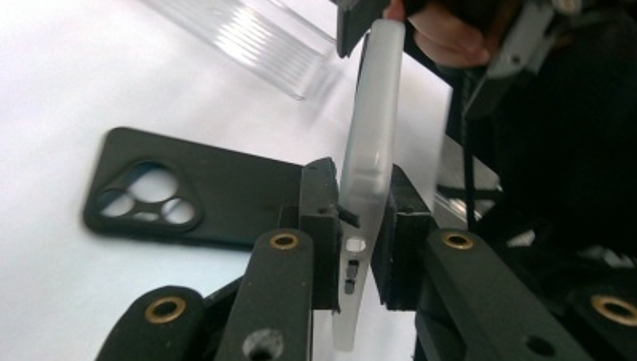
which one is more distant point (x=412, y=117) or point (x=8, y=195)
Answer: point (x=412, y=117)
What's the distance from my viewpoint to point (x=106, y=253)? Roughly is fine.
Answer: roughly 191 mm
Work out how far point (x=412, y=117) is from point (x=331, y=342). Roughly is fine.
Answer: roughly 289 mm
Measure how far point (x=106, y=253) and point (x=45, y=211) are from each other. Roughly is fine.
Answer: roughly 40 mm
